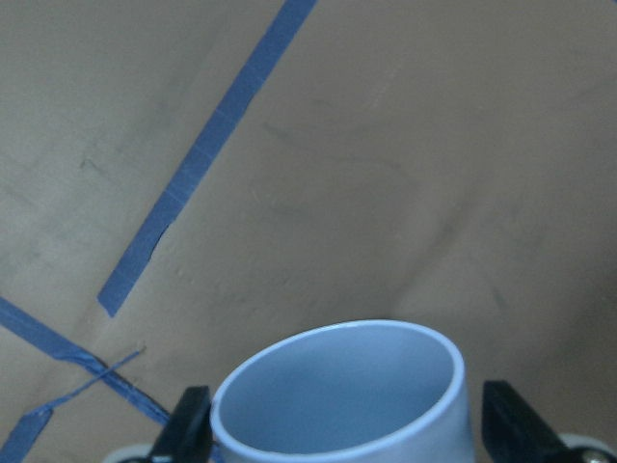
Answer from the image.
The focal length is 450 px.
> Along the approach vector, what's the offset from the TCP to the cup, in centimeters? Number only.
1.0
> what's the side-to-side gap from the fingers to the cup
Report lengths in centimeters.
0.8 right
